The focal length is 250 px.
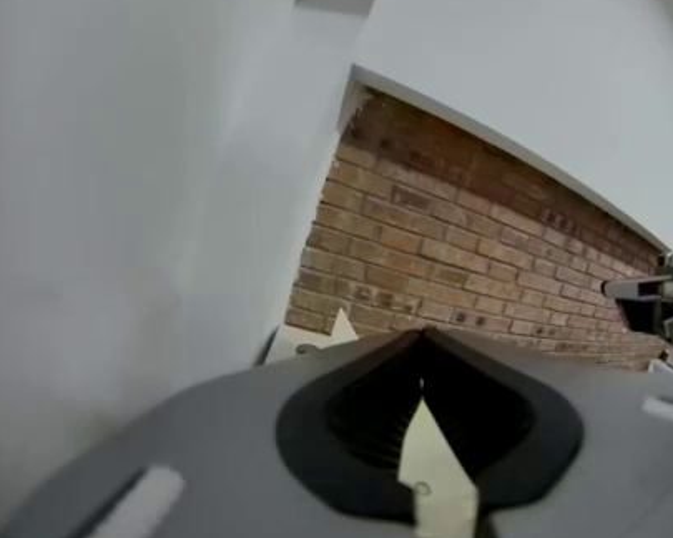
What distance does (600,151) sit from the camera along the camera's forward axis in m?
0.406

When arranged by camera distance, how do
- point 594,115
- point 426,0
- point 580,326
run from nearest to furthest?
point 426,0
point 594,115
point 580,326

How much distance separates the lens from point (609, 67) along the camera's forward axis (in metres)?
0.306

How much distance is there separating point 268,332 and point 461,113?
68.9 cm

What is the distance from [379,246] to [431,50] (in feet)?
1.658

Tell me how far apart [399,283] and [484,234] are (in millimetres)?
295

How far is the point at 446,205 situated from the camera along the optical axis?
62.9 centimetres

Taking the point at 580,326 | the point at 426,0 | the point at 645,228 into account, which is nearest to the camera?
the point at 426,0

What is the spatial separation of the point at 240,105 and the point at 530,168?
80.8 cm

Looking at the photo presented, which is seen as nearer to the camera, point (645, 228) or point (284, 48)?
point (284, 48)

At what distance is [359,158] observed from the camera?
0.604 metres

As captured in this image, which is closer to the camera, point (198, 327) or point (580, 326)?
point (198, 327)

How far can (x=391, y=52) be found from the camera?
1.277ft

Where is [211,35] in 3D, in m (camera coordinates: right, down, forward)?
(-0.188, -0.281, 0.240)

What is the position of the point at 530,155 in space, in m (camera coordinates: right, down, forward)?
(0.485, -0.277, 0.459)

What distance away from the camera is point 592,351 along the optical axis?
797mm

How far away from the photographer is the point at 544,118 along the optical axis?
15.74 inches

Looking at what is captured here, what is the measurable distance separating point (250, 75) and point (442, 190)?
0.536 meters

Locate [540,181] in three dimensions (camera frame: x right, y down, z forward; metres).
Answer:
(0.646, -0.259, 0.588)

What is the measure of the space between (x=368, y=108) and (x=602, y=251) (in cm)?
107.1

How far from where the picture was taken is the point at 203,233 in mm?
460

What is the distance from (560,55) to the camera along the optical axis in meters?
0.331

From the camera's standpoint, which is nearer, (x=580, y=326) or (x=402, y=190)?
(x=402, y=190)
